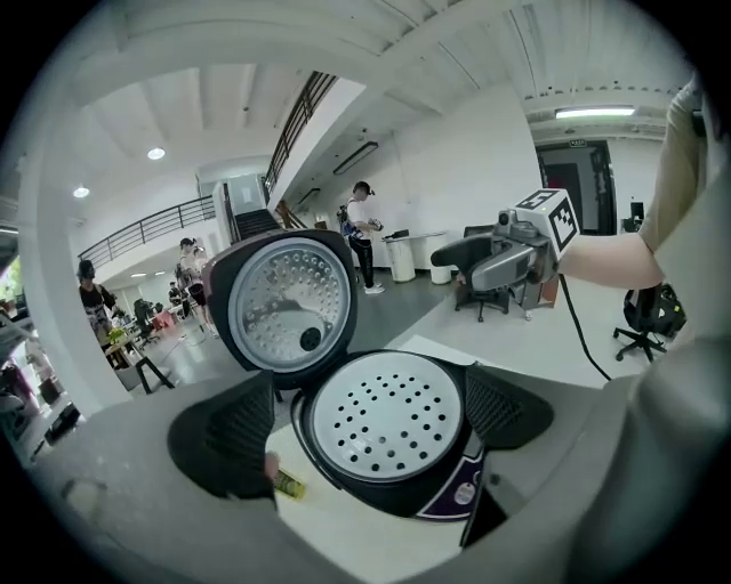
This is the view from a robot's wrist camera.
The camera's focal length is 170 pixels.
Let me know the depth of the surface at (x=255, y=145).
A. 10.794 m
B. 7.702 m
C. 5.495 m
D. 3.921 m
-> D. 3.921 m
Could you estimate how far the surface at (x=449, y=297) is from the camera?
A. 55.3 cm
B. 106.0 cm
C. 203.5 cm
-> C. 203.5 cm
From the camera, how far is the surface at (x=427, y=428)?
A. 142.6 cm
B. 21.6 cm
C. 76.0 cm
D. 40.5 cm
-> B. 21.6 cm
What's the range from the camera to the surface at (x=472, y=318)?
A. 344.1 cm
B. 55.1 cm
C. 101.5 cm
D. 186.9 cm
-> D. 186.9 cm
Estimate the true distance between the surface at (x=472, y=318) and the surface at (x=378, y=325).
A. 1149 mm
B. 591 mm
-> A. 1149 mm
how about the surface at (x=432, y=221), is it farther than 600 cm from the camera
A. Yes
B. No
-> B. No
